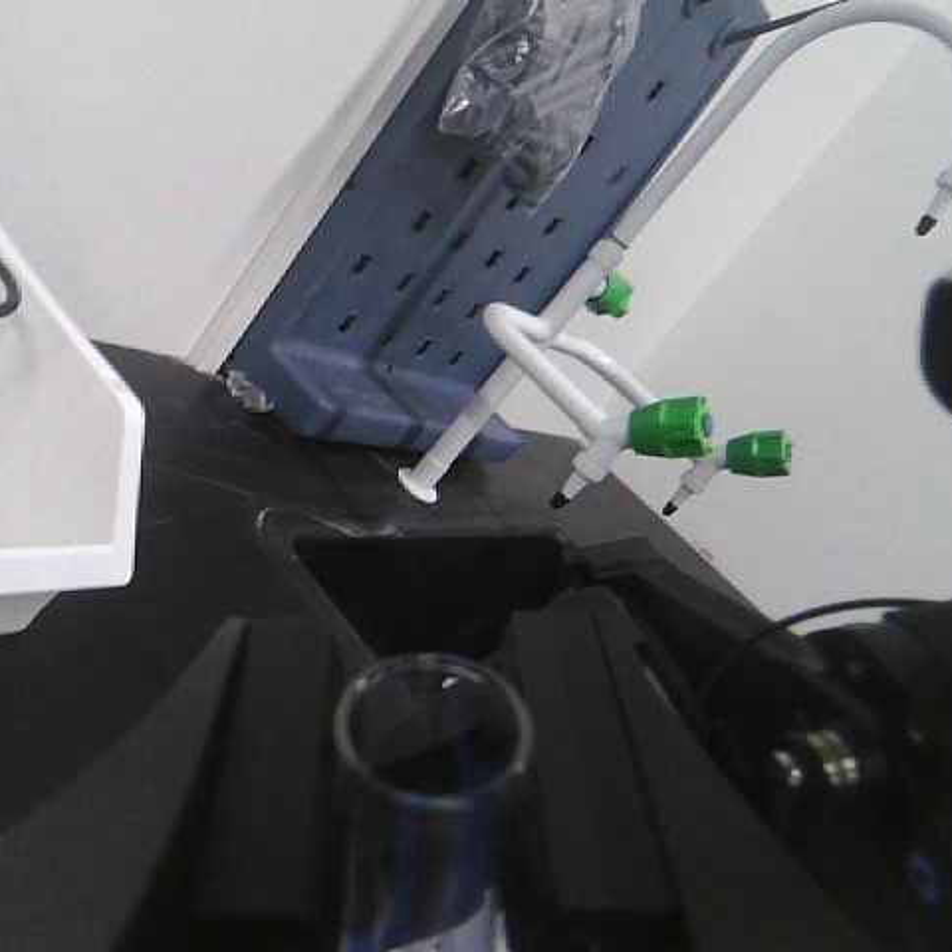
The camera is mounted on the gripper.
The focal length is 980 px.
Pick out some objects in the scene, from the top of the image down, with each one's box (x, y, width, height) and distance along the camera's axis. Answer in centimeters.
1. clear plastic bag: [438, 0, 205, 206], 69.7 cm
2. blue metal panel: [224, 0, 542, 450], 90.3 cm
3. green valve handle: [587, 272, 48, 45], 84.4 cm
4. white pipe: [484, 301, 125, 137], 72.6 cm
5. green valve handle: [629, 397, 85, 61], 64.0 cm
6. green valve handle: [726, 430, 67, 46], 62.2 cm

